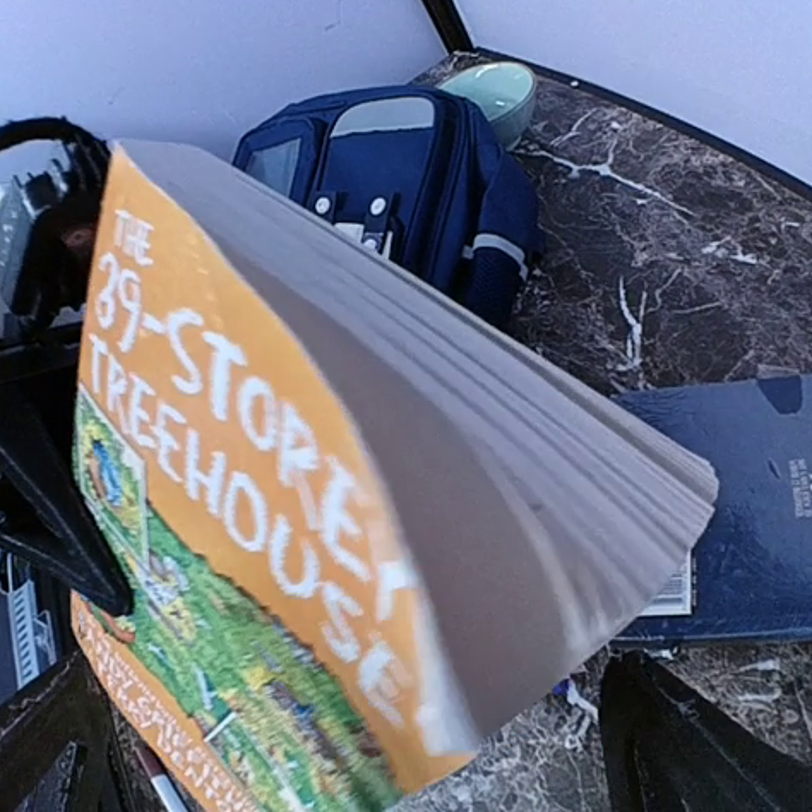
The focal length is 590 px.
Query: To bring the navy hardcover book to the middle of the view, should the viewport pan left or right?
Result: right
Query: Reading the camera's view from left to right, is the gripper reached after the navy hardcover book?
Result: no
